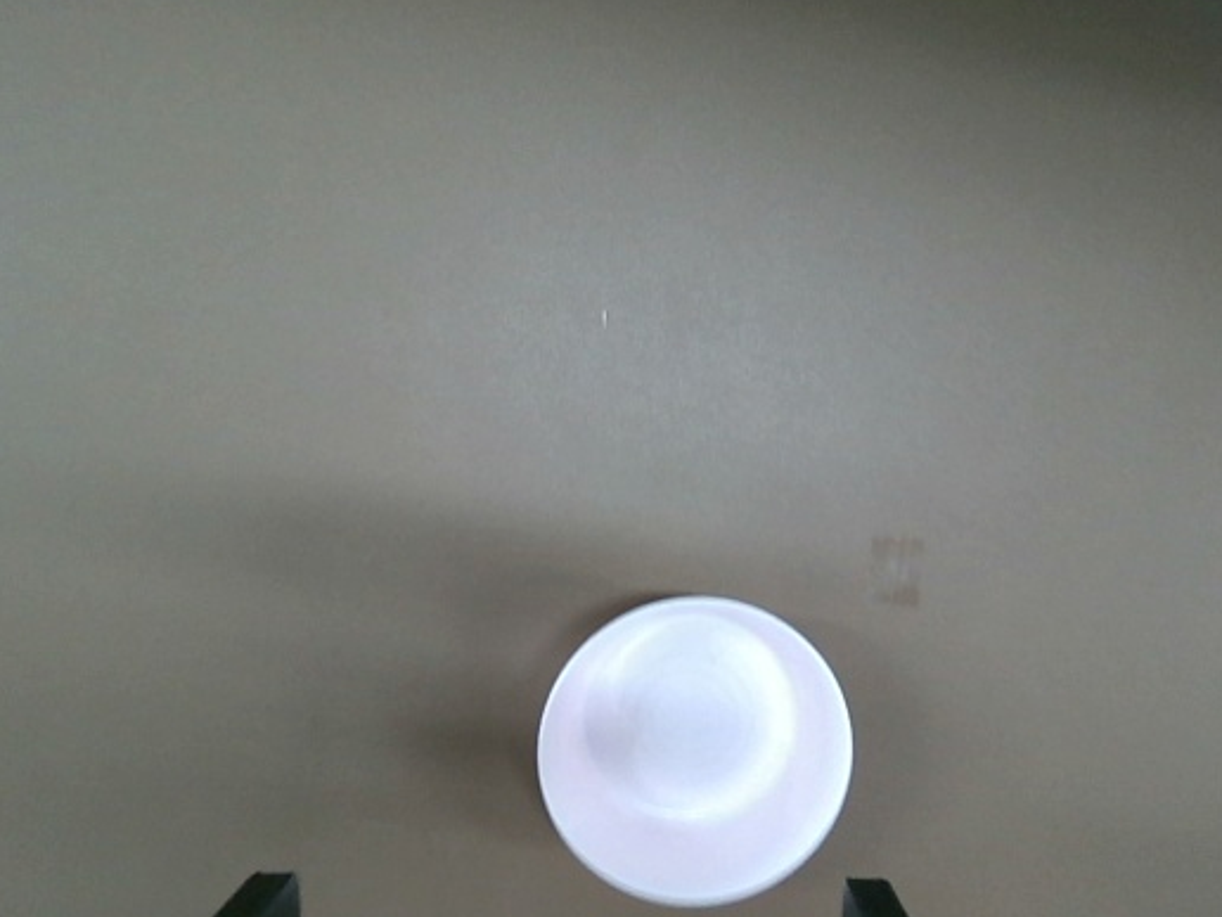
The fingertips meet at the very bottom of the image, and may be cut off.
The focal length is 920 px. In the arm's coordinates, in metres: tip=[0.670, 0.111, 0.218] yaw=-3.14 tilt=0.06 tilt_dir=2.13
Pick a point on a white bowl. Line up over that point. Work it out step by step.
White bowl: at (697, 726)
Spot straight below the gripper: (590, 619)
Error right in the image ~ 0.045 m
Error up in the image ~ -0.047 m
Image right, in the arm's axes = (cos(yaw), sin(yaw)) = (cos(-3.14), sin(-3.14)) = (-1.000, -0.002)
Image up, in the arm's axes = (-sin(yaw), cos(yaw)) = (0.002, -1.000)
Move = error right * image right + error up * image up = 0.045 * (-1.000, -0.002) + (-0.047) * (0.002, -1.000) = (-0.045, 0.047) m
Target = tip + move = (0.670, 0.111) + (-0.045, 0.047) = (0.625, 0.158) m
Distance to move = sqrt((-0.045)**2 + 0.047**2) = 0.065 m
Lined up before the move (within 0.02 m)? 0.065 >= 0.02, so no
